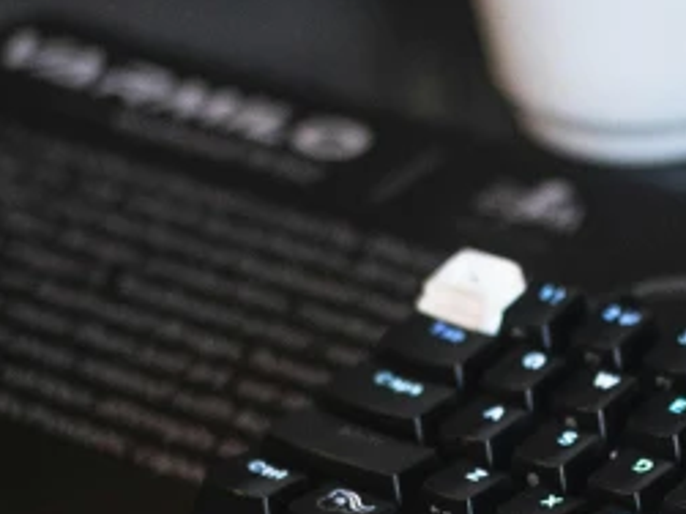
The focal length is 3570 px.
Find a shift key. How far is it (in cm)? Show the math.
Position in the image: (351, 455)
Edges: (271, 427), (424, 477)
Size in pixels = √((424 - 271)² + (477 - 427)²) = 161 px
Physical size ≈ 3.7 cm
Distance from the camera = focal length · physical size / size in pixels = 3570 · 3.7 / 161 = 82.0 cm
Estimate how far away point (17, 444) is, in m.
0.879
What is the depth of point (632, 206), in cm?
95.6
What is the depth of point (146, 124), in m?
1.001
